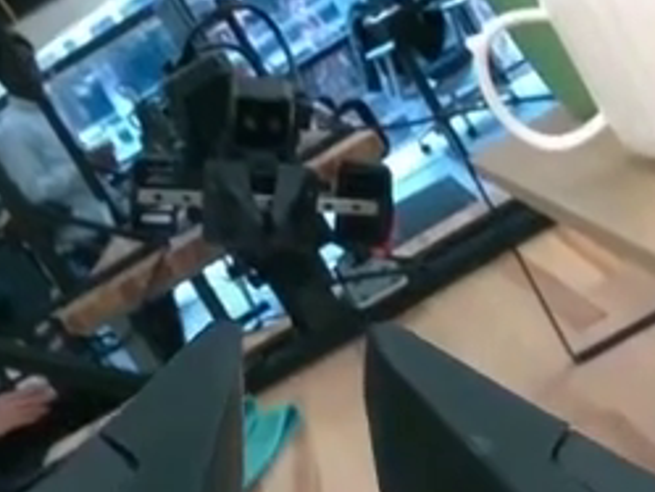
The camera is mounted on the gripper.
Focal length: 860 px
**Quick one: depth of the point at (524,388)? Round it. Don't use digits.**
fifty-six centimetres

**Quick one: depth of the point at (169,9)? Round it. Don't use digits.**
four hundred fifty-one centimetres

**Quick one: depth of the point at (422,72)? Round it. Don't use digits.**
four hundred seventy-seven centimetres

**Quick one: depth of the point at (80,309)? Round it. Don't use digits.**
one hundred seventy-nine centimetres

